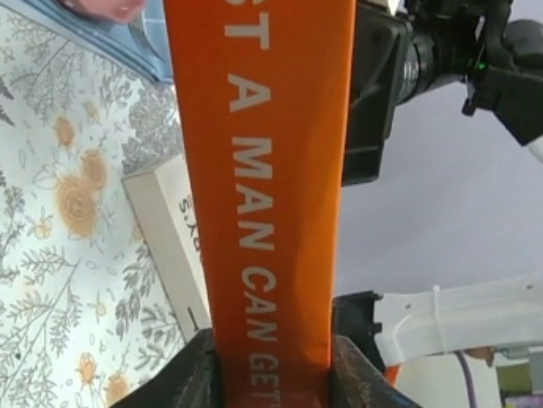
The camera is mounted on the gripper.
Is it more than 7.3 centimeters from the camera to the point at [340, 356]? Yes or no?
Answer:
yes
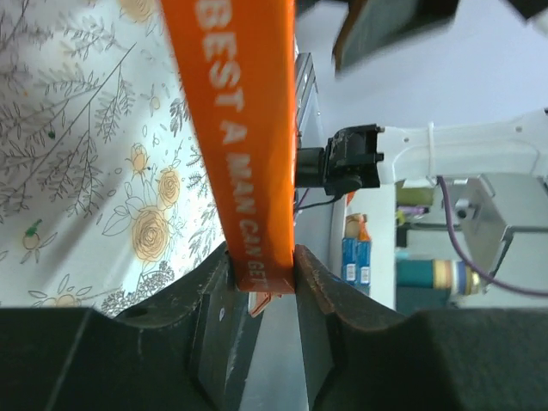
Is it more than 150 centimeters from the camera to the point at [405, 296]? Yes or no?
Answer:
yes
